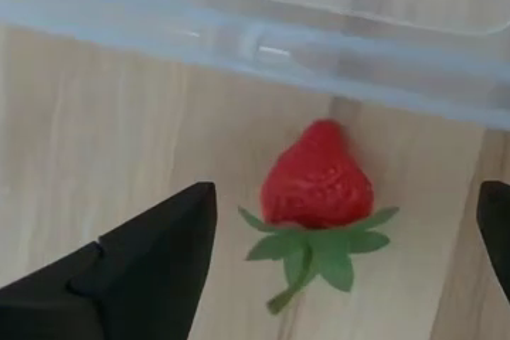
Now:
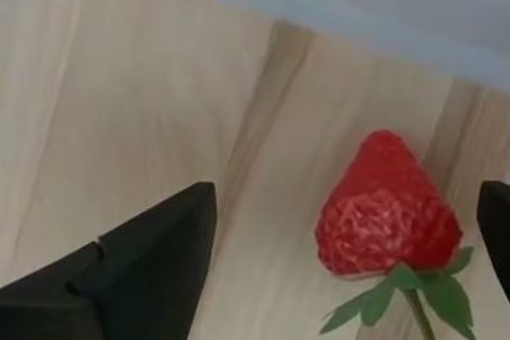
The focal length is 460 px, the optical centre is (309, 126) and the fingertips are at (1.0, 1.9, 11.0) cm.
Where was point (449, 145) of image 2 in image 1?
[494, 166]
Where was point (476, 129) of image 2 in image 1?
out of view
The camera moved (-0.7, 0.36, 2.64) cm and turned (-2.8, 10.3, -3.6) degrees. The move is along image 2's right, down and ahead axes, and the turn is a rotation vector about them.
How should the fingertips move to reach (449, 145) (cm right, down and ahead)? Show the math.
Match in image 1: (494, 166)
Lens distortion: small
Without the rotation = (494, 166) rotated by (2.8, -10.3, 3.6) degrees = (401, 150)
Parallax in x = 401 - 449 = -48 px
Pixels from centre = 401 - 309 = 92 px
Depth = (focal length × move right - pixels from centre × move ahead) / parallax = (460 × (-0.7) - 92 × 2.64) / (-48) = (-322 - 242.88) / (-48) = -564.88 / (-48) = 11.8 cm
Right of the camera = (x - centre x) × depth / focal length = (449 - 309) × 11.8 / 460 = 3.6 cm
Down from the camera = (y - centre y) × depth / focal length = (145 - 126) × 11.8 / 460 = 0.5 cm
Offset = (right, down, depth) - fingertips = (3.6, 0.5, 11.8) - (1.0, 1.9, 11.0) = (2.6, -1.4, 0.8) cm
Between the fingers? maybe
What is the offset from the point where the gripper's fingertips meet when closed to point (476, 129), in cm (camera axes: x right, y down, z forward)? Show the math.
Match in image 1: out of view, so can't triangulate
Depth by eye ≈ 11.6 cm
Right of the camera = (x - centre x) × depth / focal length = (476 - 309) × 11.6 / 460 = 4.2 cm
Down from the camera = (y - centre y) × depth / focal length = (129 - 126) × 11.6 / 460 = 0.1 cm
Offset = (right, down, depth) - fingertips = (4.2, 0.1, 11.6) - (1.0, 1.9, 11.0) = (3.2, -1.8, 0.6) cm
Between the fingers? maybe
